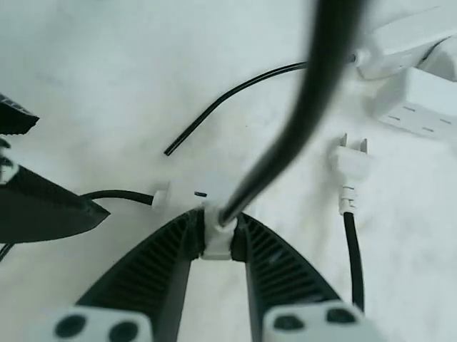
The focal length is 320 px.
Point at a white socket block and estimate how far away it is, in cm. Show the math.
Position in the image: (416, 102)
Edge pixels: (410, 130), (429, 73)
Apparent size = sqrt((429 - 410)^2 + (130 - 73)^2) = 60 px
Physical size: about 3.2 cm
Depth = focal length * physical size / apparent size = 320 * 3.2 / 60 = 17.1 cm
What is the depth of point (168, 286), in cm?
8.8
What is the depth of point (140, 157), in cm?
18.2
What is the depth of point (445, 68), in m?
0.18
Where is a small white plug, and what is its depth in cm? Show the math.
Position in the image: (350, 164)
Edge pixels: (336, 176), (369, 170)
Apparent size = sqrt((369 - 336)^2 + (176 - 170)^2) = 34 px
Physical size: about 1.8 cm
Depth = focal length * physical size / apparent size = 320 * 1.8 / 34 = 16.9 cm
